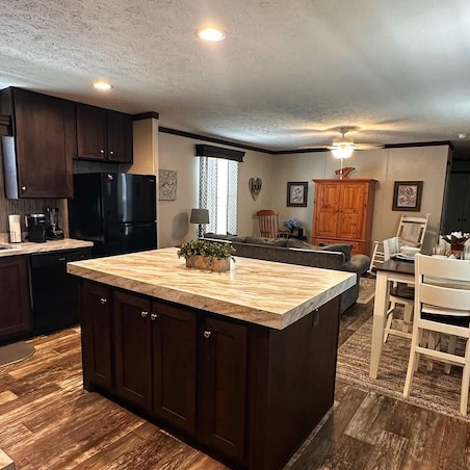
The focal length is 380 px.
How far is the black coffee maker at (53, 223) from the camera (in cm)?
434.4
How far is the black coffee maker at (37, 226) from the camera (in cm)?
407.4
